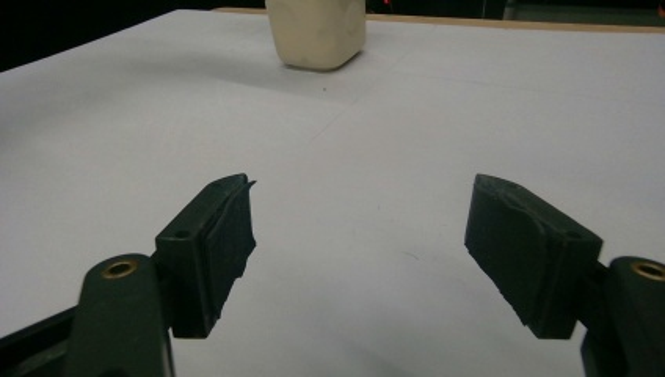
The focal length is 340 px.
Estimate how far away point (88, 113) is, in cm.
33.1
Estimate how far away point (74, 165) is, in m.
0.263
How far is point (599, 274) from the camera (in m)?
0.069
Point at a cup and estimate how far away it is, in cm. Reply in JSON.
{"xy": [316, 30], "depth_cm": 31.3}
